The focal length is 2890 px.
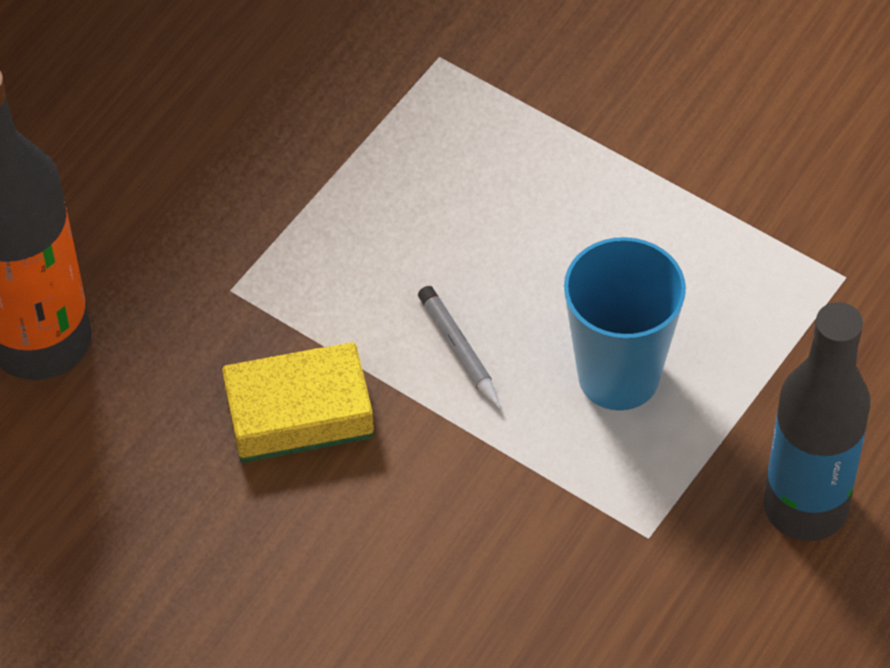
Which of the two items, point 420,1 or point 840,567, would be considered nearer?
point 840,567

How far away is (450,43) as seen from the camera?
2.27 m

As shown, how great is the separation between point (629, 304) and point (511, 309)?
0.10 metres

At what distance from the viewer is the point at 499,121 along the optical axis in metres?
2.22

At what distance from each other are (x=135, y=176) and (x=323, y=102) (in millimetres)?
158

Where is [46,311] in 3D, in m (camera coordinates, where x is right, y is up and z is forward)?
(-0.280, 0.016, 2.032)

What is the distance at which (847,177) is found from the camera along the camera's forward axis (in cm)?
218.9

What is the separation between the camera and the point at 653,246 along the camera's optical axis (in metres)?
2.02

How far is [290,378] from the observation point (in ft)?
6.74

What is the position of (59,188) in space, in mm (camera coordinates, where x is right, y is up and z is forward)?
(-262, 99, 1962)

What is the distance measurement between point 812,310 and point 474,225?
10.25 inches

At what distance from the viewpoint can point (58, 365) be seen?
2.09 metres

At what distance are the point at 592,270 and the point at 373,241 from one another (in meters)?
0.20

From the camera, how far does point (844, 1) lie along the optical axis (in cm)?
228.4

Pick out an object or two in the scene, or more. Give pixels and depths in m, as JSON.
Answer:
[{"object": "bottle", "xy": [819, 431], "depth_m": 1.898}, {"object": "cup", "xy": [622, 303], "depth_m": 2.071}]

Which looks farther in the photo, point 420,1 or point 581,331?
point 420,1

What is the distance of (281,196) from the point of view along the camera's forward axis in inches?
86.08
